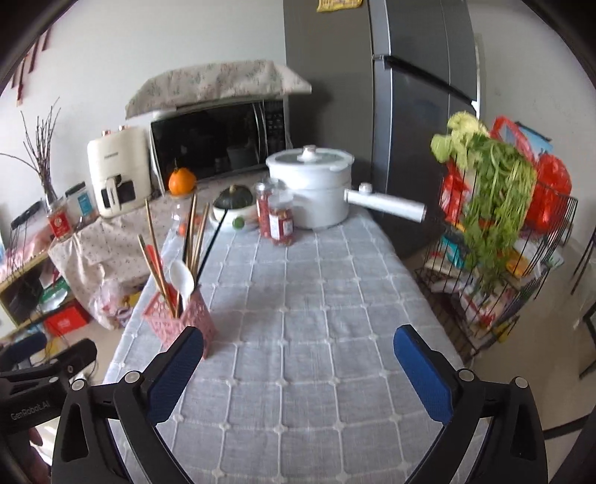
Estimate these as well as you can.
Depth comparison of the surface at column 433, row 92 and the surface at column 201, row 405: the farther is the surface at column 433, row 92.
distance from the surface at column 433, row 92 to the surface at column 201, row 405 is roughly 1.064 m
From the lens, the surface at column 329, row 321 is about 0.370 m away.
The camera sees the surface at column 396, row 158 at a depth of 0.616 m.
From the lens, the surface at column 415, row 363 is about 0.082 m away.
